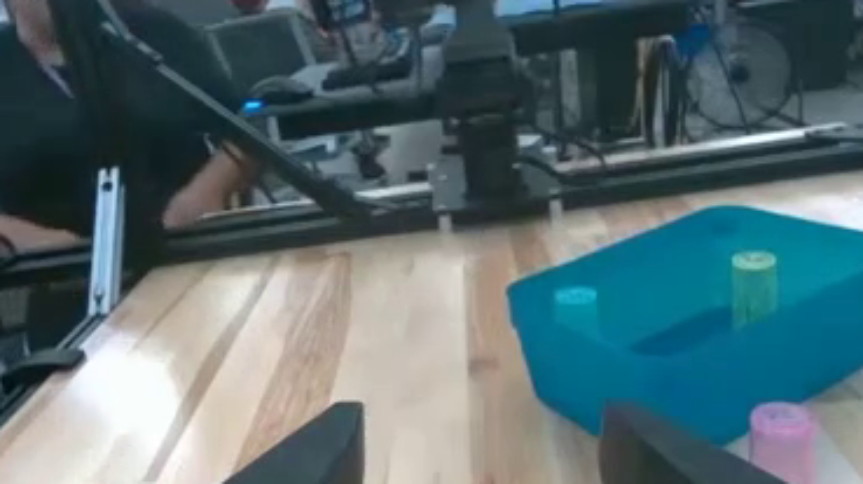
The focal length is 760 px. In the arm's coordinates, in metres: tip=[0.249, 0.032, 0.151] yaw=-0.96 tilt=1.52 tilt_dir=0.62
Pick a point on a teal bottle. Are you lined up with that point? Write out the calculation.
Teal bottle: pixel (576, 307)
Going straight down, the gripper lands: below the picture
Error right in the picture ≈ 0.061 m
Error up in the picture ≈ 0.274 m
Picture right, in the arm's axes = (cos(yaw), sin(yaw)) = (cos(-0.96), sin(-0.96)) = (0.574, -0.819)
Picture up, in the arm's axes = (-sin(yaw), cos(yaw)) = (0.819, 0.574)
Move = error right × picture right + error up × picture up = 0.061 × (0.574, -0.819) + 0.274 × (0.819, 0.574) = (0.259, 0.107) m
New position = tip + move = (0.249, 0.032) + (0.259, 0.107) = (0.508, 0.139) m
Length of the move = √(0.259² + 0.107²) = 0.280 m
Lined up (within 0.02 m)? 0.280 ≥ 0.02, so no
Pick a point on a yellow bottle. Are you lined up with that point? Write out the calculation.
Yellow bottle: pixel (754, 284)
Going straight down, the gripper lands: below the picture
Error right in the picture ≈ 0.159 m
Error up in the picture ≈ 0.287 m
Picture right, in the arm's axes = (cos(yaw), sin(yaw)) = (cos(-0.96), sin(-0.96)) = (0.574, -0.819)
Picture up, in the arm's axes = (-sin(yaw), cos(yaw)) = (0.819, 0.574)
Move = error right × picture right + error up × picture up = 0.159 × (0.574, -0.819) + 0.287 × (0.819, 0.574) = (0.326, 0.035) m
New position = tip + move = (0.249, 0.032) + (0.326, 0.035) = (0.575, 0.067) m
Length of the move = √(0.326² + 0.035²) = 0.328 m
Lined up (within 0.02 m)? 0.328 ≥ 0.02, so no
